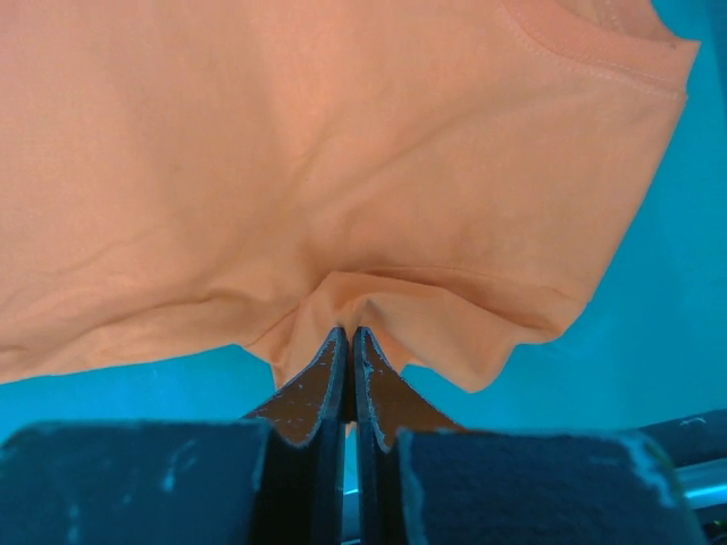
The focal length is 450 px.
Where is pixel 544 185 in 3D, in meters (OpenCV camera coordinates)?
(0.084, -0.042, 0.204)

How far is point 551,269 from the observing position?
8.10 inches

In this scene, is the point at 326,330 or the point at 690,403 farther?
the point at 690,403

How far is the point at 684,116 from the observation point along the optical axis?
0.209 meters

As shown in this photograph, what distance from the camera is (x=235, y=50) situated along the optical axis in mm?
209

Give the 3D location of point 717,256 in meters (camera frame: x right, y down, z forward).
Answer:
(0.174, -0.010, 0.216)

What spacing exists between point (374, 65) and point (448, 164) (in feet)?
0.188

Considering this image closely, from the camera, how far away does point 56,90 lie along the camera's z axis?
0.701 ft

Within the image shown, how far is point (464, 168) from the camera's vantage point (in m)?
0.206

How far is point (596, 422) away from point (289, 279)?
0.174m

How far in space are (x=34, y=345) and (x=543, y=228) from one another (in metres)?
0.264

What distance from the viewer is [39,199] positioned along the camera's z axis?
0.221 meters

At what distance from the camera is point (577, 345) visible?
224 millimetres

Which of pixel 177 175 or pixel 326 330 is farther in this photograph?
pixel 177 175

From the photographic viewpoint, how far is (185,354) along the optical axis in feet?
0.760

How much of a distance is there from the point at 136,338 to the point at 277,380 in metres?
0.074

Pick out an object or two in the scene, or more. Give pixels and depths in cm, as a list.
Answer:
- fabric (340, 148): 21.1 cm
